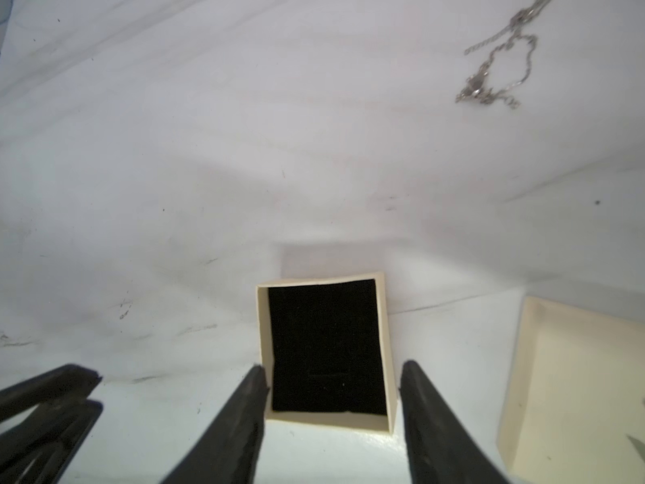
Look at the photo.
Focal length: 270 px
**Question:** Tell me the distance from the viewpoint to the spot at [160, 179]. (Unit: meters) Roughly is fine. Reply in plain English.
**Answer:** Roughly 0.27 m.

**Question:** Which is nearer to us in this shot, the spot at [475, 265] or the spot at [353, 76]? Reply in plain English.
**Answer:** The spot at [475, 265] is the nearer one.

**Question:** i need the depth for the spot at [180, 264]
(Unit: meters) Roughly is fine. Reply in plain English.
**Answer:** It's roughly 0.25 m from the lens.

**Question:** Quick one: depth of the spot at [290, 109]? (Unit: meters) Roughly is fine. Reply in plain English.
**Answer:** Looks like 0.22 m.

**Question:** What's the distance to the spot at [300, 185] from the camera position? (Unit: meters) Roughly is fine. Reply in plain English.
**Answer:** 0.22 m from the camera.

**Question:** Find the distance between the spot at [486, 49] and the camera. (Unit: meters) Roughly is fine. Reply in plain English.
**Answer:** It's 0.18 m away.

